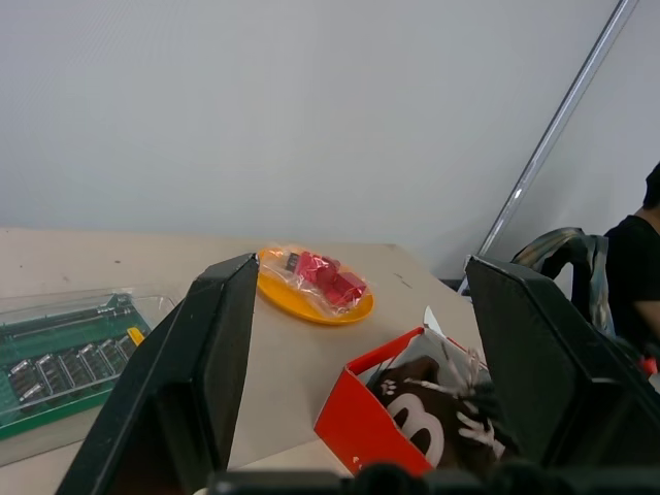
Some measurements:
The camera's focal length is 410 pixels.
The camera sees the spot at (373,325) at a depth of 22.9 in.
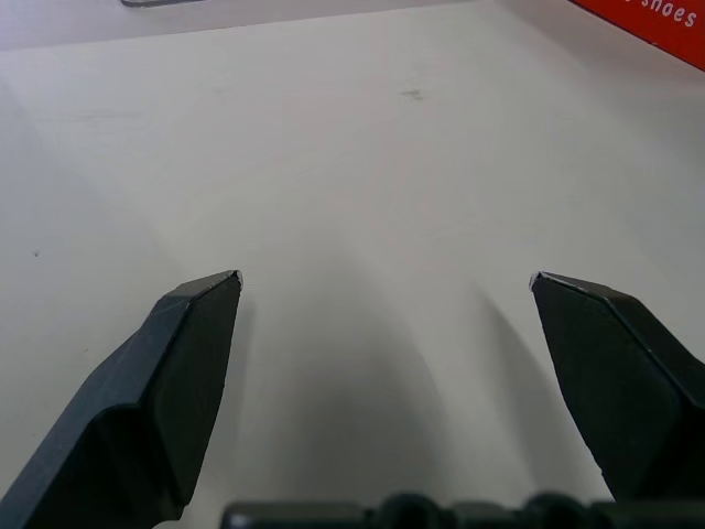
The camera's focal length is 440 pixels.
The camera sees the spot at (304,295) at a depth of 5.2 in.
